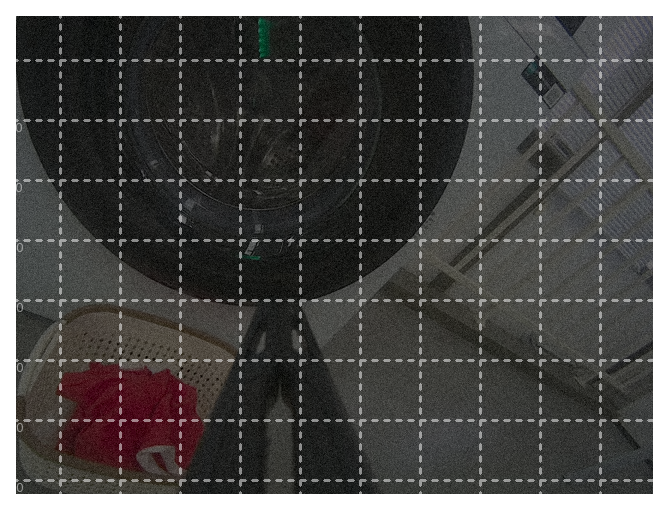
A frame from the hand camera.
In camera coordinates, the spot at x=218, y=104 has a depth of 414 millimetres.
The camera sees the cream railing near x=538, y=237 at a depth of 1886 millimetres.
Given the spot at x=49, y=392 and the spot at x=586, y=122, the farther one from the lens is the spot at x=586, y=122.
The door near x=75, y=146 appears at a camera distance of 345 millimetres.
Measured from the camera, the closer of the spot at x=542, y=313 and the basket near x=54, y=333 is the basket near x=54, y=333.
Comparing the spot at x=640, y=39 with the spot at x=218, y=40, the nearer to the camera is the spot at x=218, y=40.
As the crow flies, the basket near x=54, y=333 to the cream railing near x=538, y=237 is 2079 millimetres.
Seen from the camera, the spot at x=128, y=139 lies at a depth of 384 millimetres.
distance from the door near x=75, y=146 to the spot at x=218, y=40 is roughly 201 millimetres
